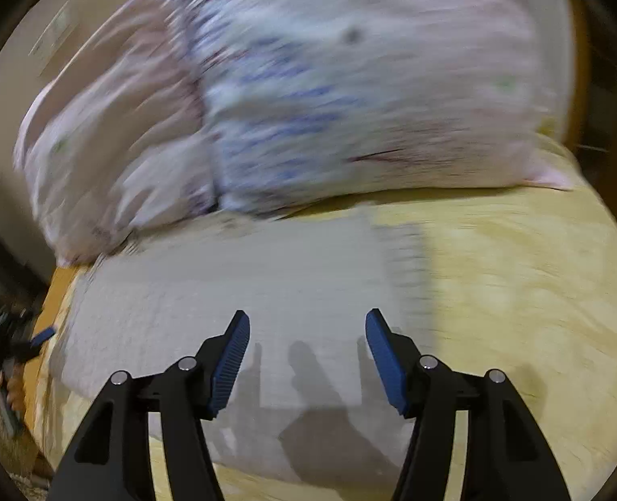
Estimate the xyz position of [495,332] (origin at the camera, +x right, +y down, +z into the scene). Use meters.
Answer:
(0.136, 0.059, 0.134)

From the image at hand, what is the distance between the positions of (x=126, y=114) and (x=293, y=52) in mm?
200

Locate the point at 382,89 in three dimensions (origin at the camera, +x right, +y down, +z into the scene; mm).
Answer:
(57, -126, 157)

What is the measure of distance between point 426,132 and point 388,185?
0.064 m

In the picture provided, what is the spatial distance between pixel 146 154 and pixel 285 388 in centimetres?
28.7

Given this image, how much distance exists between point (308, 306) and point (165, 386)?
0.126 metres

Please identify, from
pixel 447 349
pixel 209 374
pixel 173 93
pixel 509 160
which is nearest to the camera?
pixel 209 374

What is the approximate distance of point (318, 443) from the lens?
112 mm

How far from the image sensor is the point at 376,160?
198mm

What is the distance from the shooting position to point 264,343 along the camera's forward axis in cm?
16.7

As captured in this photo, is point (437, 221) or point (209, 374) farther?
point (437, 221)

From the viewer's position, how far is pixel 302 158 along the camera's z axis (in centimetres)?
20.7

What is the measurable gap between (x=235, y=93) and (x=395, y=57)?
5.42 inches

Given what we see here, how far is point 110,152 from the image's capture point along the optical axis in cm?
21.6

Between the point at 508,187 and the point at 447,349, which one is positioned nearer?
the point at 447,349

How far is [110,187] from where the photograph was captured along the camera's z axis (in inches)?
9.68

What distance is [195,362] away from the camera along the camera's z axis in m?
0.074

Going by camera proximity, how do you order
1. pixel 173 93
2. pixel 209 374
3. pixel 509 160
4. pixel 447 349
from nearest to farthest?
pixel 209 374
pixel 447 349
pixel 509 160
pixel 173 93

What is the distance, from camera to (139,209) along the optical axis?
0.262m

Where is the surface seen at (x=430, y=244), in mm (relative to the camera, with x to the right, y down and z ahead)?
(106, -6, 196)

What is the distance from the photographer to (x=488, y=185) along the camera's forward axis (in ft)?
0.661

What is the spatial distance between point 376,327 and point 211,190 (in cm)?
24.3
